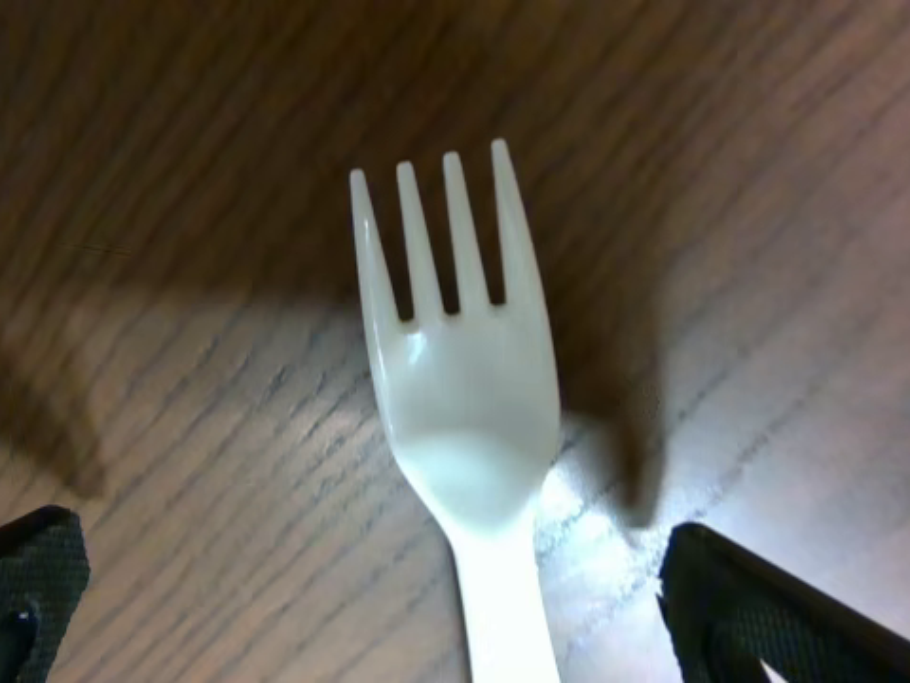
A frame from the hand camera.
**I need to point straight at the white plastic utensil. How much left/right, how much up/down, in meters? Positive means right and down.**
(0.014, -0.032)

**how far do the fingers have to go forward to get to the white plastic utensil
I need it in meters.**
0.005

